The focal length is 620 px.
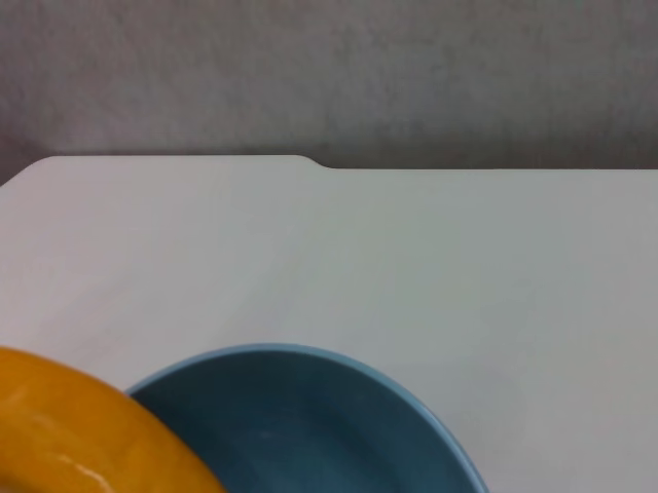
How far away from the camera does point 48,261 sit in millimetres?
565

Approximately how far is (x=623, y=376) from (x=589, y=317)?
1.69 inches

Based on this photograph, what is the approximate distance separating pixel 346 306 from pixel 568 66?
0.229 m

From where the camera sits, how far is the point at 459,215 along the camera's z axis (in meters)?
0.452

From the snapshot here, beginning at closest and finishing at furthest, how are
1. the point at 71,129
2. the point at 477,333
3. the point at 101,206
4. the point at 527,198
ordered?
the point at 477,333
the point at 527,198
the point at 101,206
the point at 71,129

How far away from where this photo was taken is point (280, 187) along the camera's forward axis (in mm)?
559

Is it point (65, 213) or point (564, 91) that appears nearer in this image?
point (564, 91)

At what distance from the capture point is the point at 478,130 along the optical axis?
0.500 meters

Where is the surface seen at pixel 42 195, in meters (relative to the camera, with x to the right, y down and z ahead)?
(-0.321, -0.057, 0.687)

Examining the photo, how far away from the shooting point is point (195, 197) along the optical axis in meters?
0.587

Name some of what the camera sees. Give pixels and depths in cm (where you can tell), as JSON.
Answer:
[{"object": "table", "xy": [360, 258], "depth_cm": 44.4}, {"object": "bowl", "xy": [307, 421]}, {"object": "banana", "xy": [71, 435]}]

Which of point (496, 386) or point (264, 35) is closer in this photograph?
point (496, 386)

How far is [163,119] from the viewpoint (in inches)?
25.81

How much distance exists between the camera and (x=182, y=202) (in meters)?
0.587

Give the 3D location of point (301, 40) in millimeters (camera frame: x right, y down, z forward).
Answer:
(-28, -172, 517)

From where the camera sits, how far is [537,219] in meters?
0.425

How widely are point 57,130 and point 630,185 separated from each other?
63.1 cm

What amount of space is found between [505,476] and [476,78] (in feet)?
0.982
